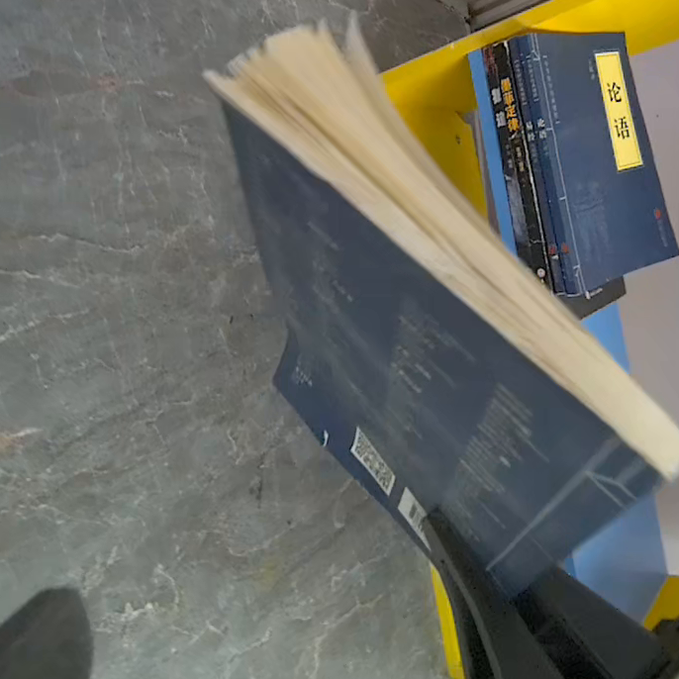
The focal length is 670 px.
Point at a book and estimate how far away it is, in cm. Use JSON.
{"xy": [506, 424], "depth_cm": 15.0}
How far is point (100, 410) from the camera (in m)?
0.391
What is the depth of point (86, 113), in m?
0.413
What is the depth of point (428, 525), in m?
0.234
